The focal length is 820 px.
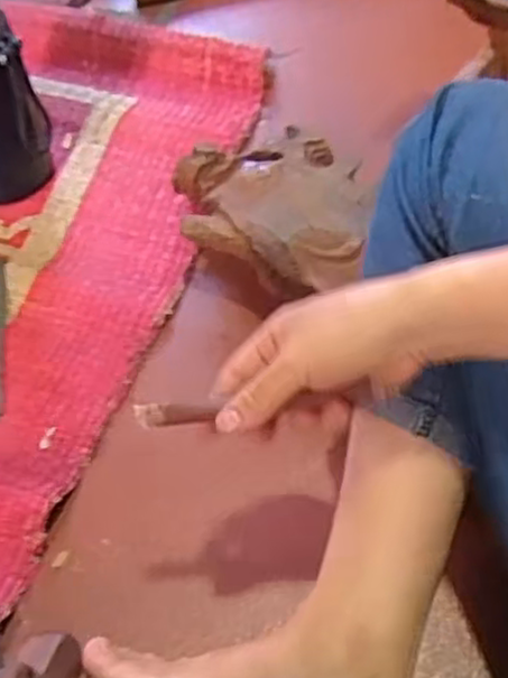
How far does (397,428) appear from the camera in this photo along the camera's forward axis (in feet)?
1.587

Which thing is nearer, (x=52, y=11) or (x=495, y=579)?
(x=495, y=579)

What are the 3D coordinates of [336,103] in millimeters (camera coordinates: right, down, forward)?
(87, -248, 889)

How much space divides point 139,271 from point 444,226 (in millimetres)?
345

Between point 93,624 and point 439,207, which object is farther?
point 93,624

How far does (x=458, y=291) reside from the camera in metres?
0.404

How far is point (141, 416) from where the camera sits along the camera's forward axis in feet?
1.473

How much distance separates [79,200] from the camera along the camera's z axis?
815mm

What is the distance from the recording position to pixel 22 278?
74.5cm

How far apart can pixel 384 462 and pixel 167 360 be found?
258 millimetres

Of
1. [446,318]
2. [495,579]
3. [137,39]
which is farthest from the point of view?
[137,39]

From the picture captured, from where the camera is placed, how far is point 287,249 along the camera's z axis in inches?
25.58

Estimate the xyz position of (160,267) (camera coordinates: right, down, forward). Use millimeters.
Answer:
(-86, -65, 751)

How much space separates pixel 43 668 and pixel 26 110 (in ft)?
1.580

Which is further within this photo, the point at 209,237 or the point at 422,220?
the point at 209,237

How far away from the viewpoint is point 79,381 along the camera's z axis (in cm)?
67.9

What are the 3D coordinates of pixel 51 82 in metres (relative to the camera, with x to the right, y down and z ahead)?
(-0.222, -0.279, 0.904)

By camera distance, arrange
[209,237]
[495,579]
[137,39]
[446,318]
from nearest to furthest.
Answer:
[446,318], [495,579], [209,237], [137,39]

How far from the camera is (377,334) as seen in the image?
412mm

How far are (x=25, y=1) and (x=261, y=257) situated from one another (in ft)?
1.692

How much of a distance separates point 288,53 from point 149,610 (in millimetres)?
628

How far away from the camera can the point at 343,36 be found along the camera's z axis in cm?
93.8

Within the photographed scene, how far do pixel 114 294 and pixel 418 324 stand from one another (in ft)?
1.257
